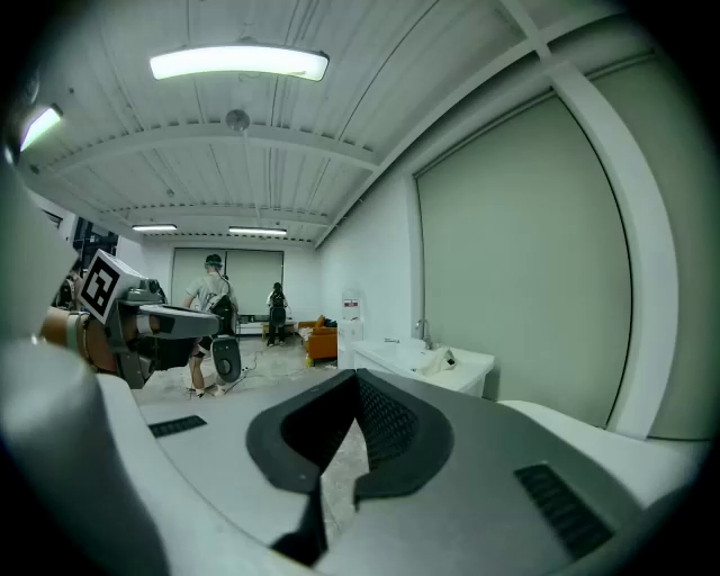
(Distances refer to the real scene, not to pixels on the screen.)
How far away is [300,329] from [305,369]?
155.4cm

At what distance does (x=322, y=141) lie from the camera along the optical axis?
142.5cm

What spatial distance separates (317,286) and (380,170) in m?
4.120

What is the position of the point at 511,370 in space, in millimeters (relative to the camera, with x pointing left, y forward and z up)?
(-957, 809, -535)

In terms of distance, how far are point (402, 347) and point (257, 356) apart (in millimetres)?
3164

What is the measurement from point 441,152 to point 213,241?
6.019 metres

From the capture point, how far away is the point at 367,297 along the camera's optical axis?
2.357 meters

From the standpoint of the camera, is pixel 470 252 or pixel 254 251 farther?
pixel 254 251

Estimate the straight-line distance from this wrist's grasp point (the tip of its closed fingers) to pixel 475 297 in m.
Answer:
1.314

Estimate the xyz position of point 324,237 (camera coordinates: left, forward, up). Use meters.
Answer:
(1.005, 4.478, 1.340)

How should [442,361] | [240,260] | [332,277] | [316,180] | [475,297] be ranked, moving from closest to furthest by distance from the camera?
[442,361] → [475,297] → [316,180] → [332,277] → [240,260]

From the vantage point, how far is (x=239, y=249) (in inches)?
179.10

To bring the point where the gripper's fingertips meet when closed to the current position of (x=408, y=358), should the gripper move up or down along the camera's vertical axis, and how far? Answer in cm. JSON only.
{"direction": "down", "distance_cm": 54.8}

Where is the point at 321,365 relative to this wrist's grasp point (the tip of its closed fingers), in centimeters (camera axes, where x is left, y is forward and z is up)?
(70.6, 271.0, -133.4)

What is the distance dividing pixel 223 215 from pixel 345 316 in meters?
3.207

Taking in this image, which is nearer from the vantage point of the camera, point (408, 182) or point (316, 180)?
point (408, 182)

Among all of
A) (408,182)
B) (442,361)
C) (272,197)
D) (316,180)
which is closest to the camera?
(442,361)

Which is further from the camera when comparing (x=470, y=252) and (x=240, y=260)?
(x=240, y=260)

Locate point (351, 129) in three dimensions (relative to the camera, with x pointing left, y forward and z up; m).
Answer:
(0.100, 1.363, 1.601)

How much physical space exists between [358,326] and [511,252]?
2.027 m

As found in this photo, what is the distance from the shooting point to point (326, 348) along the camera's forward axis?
2823 mm

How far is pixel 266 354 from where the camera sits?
321.9cm

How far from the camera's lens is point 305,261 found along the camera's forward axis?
5.222 m

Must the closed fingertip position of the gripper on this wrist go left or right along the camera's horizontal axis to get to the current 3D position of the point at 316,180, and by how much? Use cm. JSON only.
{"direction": "left", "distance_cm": 66.6}

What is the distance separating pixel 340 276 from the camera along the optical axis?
3422 mm

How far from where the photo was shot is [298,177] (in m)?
2.154

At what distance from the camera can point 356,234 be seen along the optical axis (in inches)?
108.27
